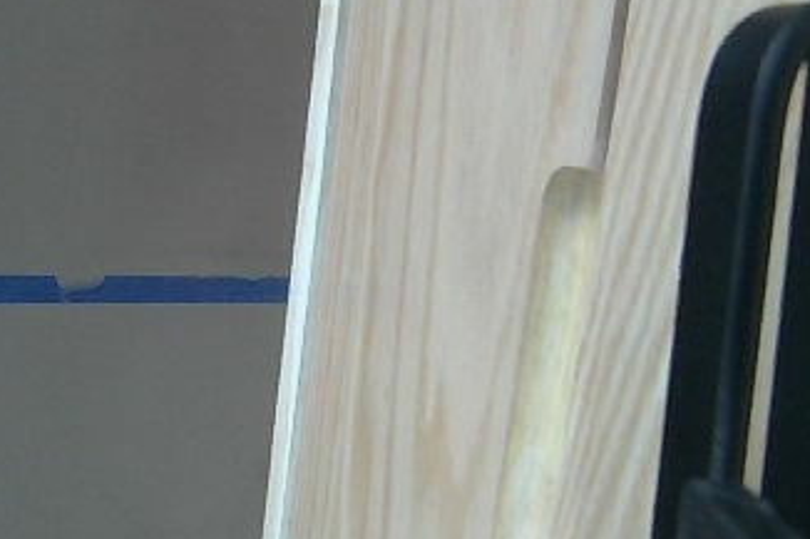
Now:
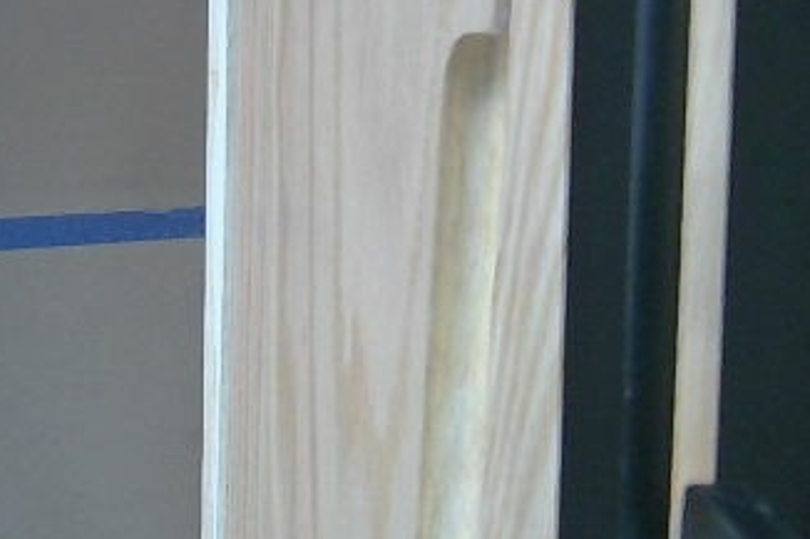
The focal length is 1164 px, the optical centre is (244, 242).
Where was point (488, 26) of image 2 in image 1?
[585, 163]
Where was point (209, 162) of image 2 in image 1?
[297, 240]
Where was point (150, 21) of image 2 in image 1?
[258, 116]
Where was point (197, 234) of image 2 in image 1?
[280, 301]
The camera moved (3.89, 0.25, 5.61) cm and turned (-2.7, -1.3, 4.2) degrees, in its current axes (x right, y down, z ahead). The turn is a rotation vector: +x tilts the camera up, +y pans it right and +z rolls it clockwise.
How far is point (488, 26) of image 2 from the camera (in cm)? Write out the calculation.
Match in image 1: (585, 163)
Lens distortion: small
With the camera's turn undone = (585, 163) rotated by (2.7, 1.3, -4.2) degrees = (607, 81)
Shift in x = 607 - 488 = 119 px
Pixels from centre = 607 - 244 = 363 px
Depth = (focal length * move right - pixels from centre * move ahead) / shift = (1164 * 3.89 - 363 * 5.61) / 119 = (4527.96 - 2036.43) / 119 = 2491.53 / 119 = 20.9 cm
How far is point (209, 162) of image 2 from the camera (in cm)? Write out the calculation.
Match in image 1: (297, 240)
Lens distortion: small
With the camera's turn undone = (297, 240) rotated by (2.7, 1.3, -4.2) degrees = (321, 180)
Shift in x = 321 - 209 = 112 px
Pixels from centre = 321 - 244 = 77 px
Depth = (focal length * move right - pixels from centre * move ahead) / shift = (1164 * 3.89 - 77 * 5.61) / 112 = (4527.96 - 431.97) / 112 = 4095.99 / 112 = 36.6 cm
